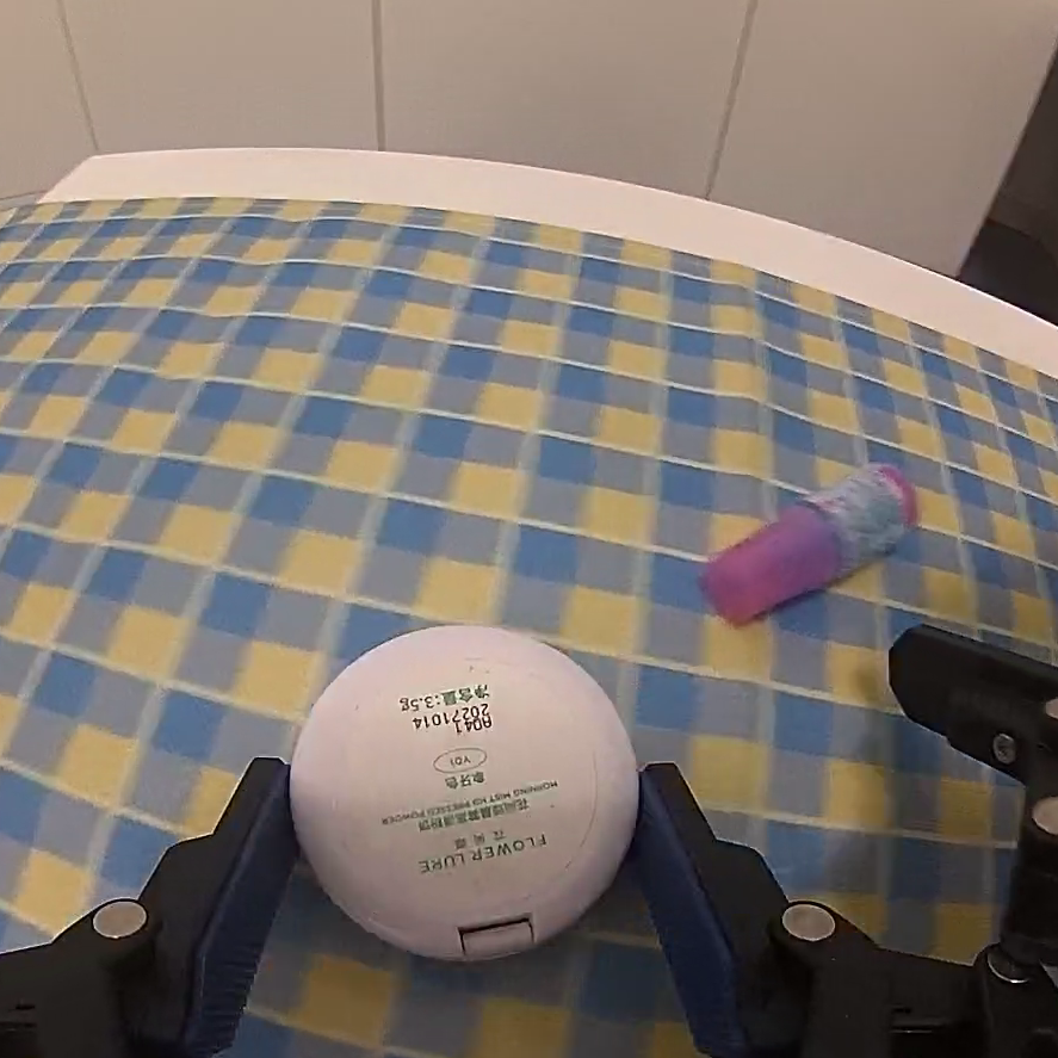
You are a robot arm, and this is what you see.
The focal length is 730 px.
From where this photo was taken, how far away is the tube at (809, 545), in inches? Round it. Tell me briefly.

The tube at (809, 545) lies at roughly 5 inches from the camera.

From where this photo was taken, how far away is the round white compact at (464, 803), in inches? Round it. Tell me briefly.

The round white compact at (464, 803) lies at roughly 4 inches from the camera.

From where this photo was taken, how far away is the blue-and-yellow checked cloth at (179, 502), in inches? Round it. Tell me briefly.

The blue-and-yellow checked cloth at (179, 502) lies at roughly 6 inches from the camera.

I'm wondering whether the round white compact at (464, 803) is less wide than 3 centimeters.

No

